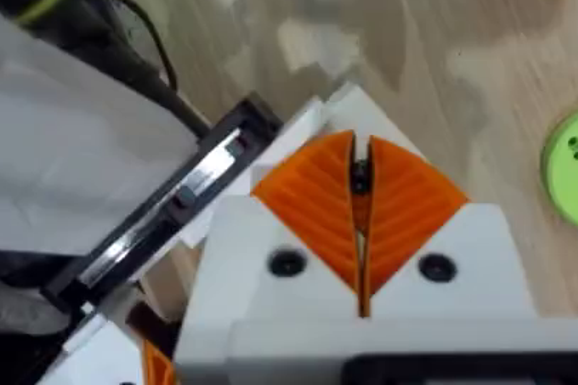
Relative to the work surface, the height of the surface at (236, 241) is 25.6 centimeters.
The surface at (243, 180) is 18.6 centimeters above the work surface.
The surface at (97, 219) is 20.2 centimeters above the work surface.
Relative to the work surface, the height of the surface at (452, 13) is 0.0 centimeters.
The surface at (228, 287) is 26.9 centimeters above the work surface.
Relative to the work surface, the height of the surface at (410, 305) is 27.3 centimeters.
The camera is 36.2 centimeters above the work surface.
